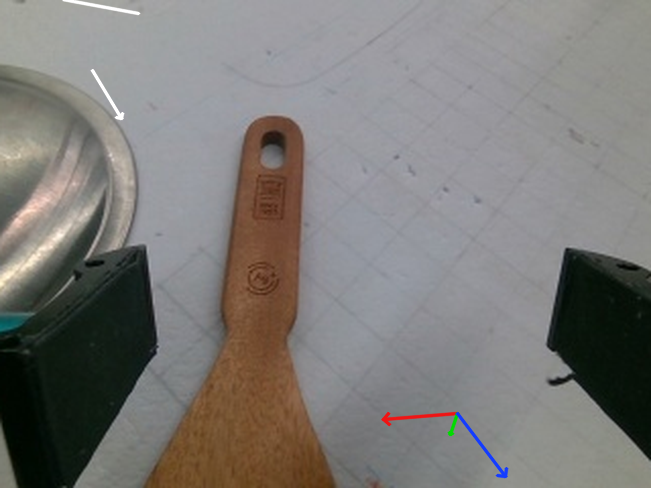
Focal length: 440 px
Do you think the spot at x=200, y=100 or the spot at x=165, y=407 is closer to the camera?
The spot at x=165, y=407
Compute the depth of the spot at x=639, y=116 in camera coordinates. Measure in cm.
23.5 centimetres
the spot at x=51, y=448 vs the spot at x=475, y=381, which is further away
The spot at x=475, y=381
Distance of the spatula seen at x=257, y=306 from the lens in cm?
14.3 centimetres
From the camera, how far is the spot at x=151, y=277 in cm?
15.2 centimetres
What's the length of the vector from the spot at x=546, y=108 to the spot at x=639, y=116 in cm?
5.2 centimetres
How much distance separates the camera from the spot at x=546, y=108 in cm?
22.8 centimetres
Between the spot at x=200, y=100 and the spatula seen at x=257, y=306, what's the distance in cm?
10.5 centimetres
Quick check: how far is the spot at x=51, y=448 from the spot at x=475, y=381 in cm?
12.8 centimetres
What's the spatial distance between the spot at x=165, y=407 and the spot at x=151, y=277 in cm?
4.5 centimetres
